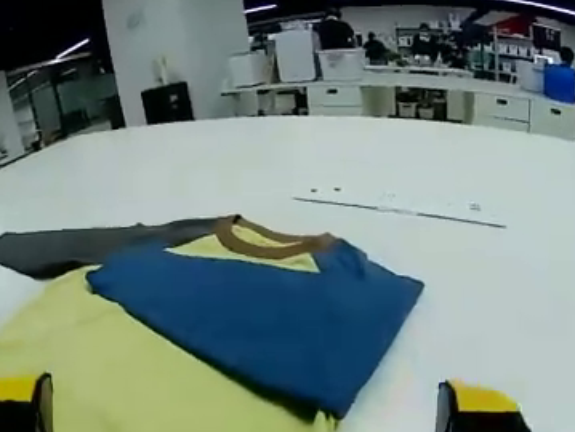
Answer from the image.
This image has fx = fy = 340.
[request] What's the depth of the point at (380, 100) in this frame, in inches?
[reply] 107.7 in
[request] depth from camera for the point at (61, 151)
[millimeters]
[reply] 1134 mm
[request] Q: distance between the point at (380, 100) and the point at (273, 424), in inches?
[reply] 114.8 in
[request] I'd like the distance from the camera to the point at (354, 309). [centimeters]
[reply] 25.2 cm
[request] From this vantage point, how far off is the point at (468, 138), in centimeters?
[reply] 69.4 cm
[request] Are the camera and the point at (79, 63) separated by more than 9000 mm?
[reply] No
